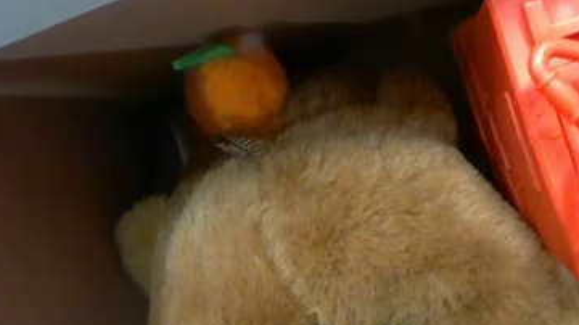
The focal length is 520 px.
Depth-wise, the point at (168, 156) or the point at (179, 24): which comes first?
the point at (179, 24)
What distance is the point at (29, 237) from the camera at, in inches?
4 inches
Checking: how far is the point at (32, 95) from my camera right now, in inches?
4 inches
